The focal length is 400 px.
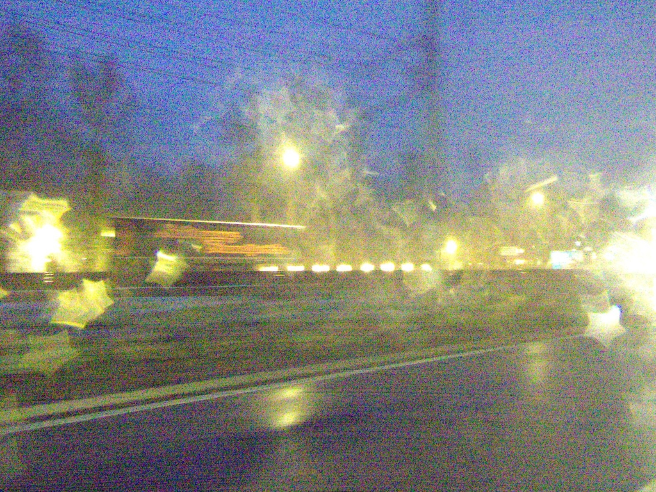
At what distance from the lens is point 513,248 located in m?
41.5

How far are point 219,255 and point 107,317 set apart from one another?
76.0 ft

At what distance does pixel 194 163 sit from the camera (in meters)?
46.3

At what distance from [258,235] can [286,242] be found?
2540mm

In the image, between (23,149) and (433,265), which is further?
(23,149)

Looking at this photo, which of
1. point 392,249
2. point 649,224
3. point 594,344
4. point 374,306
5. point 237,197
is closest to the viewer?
point 594,344

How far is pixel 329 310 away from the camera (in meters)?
8.04

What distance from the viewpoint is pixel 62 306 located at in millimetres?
7362

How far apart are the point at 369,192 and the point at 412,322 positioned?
48723 millimetres

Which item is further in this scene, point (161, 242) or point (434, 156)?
point (161, 242)

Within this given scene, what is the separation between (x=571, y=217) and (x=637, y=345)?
1355 inches

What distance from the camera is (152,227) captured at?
2717cm

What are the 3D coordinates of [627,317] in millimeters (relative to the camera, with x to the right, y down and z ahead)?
(7285, 1679, 9527)

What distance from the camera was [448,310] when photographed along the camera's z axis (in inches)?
337

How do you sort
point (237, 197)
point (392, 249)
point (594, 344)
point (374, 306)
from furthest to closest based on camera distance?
point (392, 249) → point (237, 197) → point (374, 306) → point (594, 344)

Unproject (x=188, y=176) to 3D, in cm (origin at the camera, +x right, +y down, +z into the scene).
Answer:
(-1551, -737, 4569)

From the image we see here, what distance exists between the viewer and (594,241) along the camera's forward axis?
3511cm

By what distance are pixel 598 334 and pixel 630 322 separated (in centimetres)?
254

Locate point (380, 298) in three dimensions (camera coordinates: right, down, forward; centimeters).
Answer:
(124, 119, 941)

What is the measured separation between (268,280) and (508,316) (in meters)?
5.68

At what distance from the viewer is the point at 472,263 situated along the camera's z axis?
28.6m

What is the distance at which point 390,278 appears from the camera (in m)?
12.4

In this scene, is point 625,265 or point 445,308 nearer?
point 445,308
